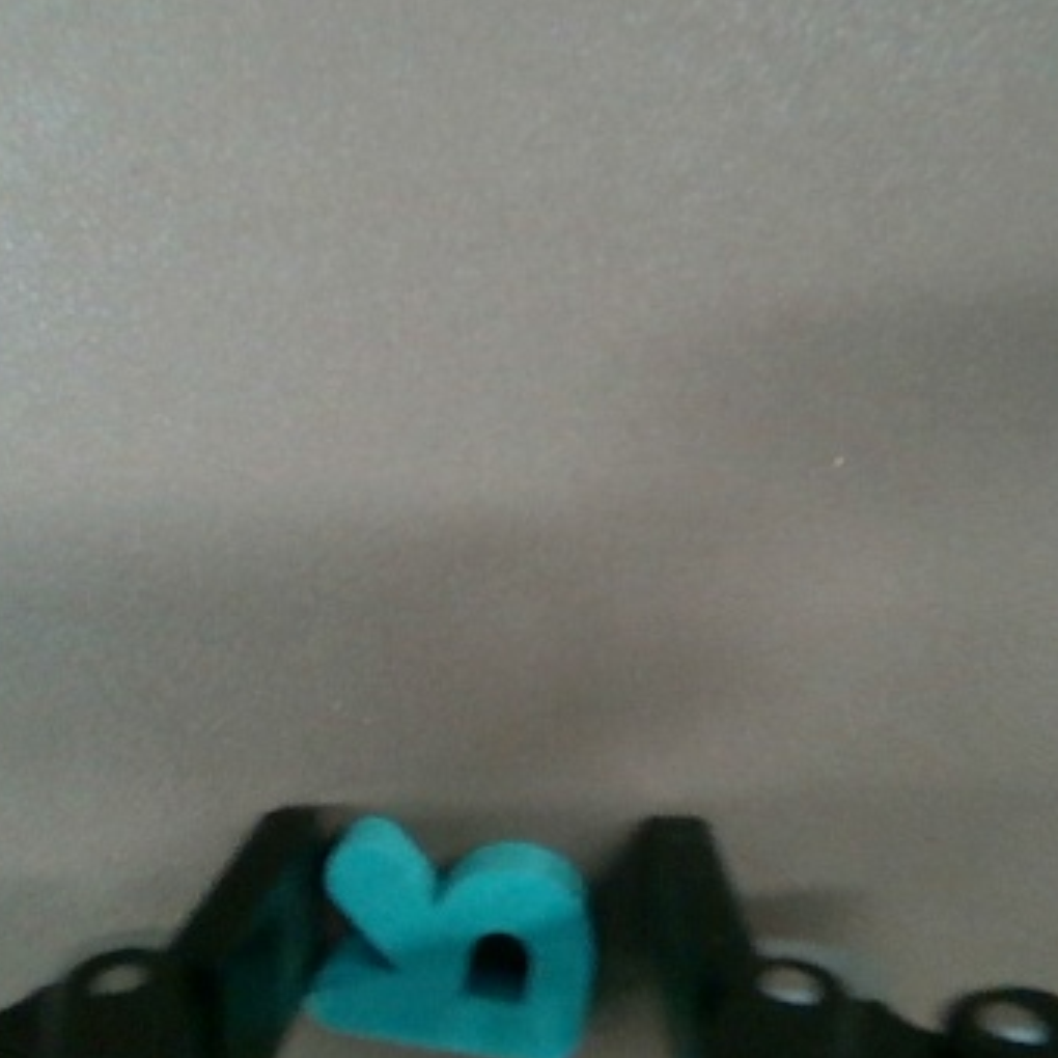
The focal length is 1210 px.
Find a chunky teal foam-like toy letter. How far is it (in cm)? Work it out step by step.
Pixel: (455, 950)
Edges: (347, 923), (596, 966)
Size in the image = √((596 − 347)² + (966 − 923)²) = 253 px
Physical size ≈ 3.0 cm
Depth = focal length × physical size / size in the image = 1210 × 3.0 / 253 = 14.3 cm
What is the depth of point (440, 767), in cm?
14.9
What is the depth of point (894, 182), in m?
0.140
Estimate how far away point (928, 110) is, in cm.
13.9
